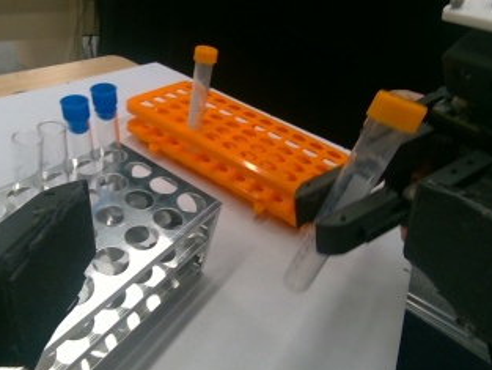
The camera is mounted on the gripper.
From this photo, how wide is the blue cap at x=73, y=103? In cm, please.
My estimate is 1.4cm.
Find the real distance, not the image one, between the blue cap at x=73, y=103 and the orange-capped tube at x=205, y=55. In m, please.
Just about 0.155m.
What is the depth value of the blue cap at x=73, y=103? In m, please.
It's roughly 0.199m from the lens.
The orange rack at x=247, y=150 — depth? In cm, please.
It's about 35.1cm away.
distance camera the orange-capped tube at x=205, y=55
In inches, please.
12.4in.
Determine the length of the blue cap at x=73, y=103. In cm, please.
That's around 2.2cm.
